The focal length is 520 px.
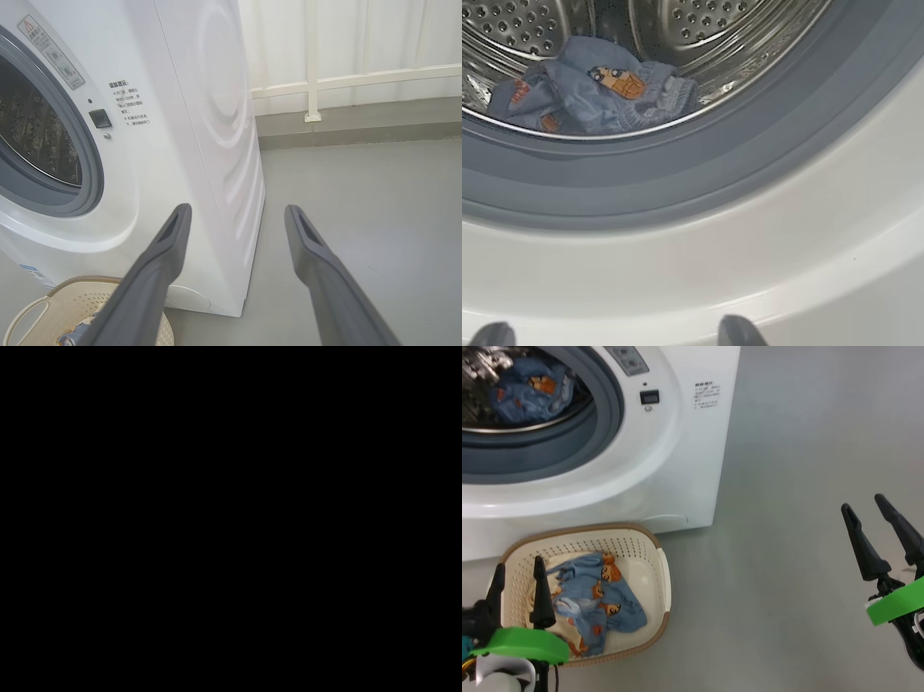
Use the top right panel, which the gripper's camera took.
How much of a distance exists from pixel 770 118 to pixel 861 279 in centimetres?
10.8

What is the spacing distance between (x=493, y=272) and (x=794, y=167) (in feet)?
0.572

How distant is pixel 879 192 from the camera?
280mm

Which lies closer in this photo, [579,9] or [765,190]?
[765,190]

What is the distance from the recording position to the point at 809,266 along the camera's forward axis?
29.6cm

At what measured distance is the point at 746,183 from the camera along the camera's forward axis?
271 mm

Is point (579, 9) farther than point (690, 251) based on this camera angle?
Yes

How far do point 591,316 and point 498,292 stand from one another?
5.7 cm

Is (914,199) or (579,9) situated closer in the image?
(914,199)

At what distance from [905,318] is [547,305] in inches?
8.49

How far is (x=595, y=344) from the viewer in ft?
0.991

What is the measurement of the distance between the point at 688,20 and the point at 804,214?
365 millimetres

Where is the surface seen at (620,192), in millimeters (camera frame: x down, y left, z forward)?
(10, 37, 263)

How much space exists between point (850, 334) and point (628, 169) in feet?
0.568

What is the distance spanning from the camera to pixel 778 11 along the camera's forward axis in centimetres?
58.9

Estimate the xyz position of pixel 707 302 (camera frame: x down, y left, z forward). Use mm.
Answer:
(77, -9, 304)

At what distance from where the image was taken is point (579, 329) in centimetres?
30.1

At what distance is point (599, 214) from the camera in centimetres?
26.7

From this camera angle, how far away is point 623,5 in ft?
1.867

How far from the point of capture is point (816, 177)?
0.275m

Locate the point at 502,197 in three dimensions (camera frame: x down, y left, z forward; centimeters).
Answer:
(1.2, 9.7, 25.7)
